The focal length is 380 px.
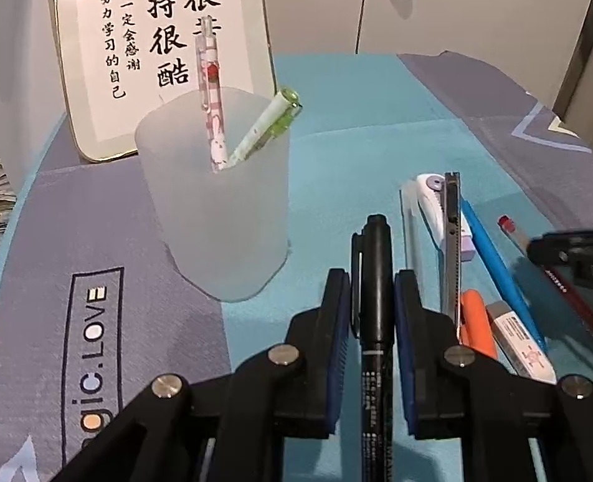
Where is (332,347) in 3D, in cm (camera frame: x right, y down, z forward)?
(0.8, 2.5, 8.7)

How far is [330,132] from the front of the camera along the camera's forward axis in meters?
0.33

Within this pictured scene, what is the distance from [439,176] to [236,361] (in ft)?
0.63

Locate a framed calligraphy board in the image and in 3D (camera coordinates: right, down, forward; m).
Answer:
(159, 17), at (-0.126, -0.178, 0.268)

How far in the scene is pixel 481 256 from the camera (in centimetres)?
23.2

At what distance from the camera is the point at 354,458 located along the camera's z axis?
0.16 m

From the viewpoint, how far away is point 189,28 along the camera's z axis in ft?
0.92

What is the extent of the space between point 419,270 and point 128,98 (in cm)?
26.3

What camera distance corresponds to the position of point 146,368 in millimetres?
185

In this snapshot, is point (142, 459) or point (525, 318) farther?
point (525, 318)

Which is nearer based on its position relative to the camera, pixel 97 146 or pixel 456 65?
pixel 97 146

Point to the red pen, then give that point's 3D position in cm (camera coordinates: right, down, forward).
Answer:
(554, 277), at (17.2, 3.1, 21.7)

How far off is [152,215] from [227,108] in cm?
10.6

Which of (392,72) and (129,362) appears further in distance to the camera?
(392,72)

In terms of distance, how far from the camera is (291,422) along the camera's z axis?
73 millimetres

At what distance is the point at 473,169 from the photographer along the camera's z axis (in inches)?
11.66

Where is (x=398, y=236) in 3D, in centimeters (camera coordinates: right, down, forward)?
(6.7, -0.2, 24.8)

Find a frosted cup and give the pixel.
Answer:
[215, 189]

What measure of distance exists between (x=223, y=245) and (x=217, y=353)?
0.194 feet

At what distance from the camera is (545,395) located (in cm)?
6.4

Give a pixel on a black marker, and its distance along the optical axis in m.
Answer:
(375, 340), 0.109 m
